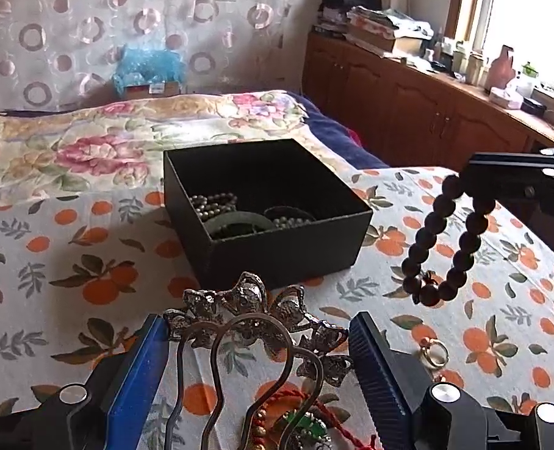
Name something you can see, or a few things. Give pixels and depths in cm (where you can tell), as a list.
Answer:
- dark wooden bead bracelet [438,238]
- gold ring [435,351]
- ornate silver hair comb [254,299]: 12.2 cm
- open black box [277,249]: 24.7 cm
- red cord bracelet [321,444]

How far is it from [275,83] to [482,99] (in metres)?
1.314

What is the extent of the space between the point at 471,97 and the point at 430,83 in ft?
0.739

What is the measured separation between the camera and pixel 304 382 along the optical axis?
212mm

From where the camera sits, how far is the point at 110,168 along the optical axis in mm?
921

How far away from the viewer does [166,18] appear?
5.745 feet

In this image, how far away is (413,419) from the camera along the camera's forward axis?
6.9cm

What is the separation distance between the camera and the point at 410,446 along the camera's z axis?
6.5 centimetres

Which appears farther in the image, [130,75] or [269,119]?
[130,75]

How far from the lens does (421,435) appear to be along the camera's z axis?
0.218 feet

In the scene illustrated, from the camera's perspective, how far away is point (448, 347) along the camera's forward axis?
24.6cm

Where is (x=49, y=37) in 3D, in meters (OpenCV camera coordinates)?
(-1.149, -0.963, 1.480)

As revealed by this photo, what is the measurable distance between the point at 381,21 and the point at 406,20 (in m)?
0.141

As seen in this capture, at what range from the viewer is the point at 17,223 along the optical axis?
28.1 cm

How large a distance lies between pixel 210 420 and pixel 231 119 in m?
1.230

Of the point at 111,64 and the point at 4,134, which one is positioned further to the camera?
the point at 111,64

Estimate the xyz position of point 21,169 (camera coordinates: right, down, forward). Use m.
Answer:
(-0.720, -0.159, 0.874)

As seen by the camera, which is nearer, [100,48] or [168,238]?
[168,238]
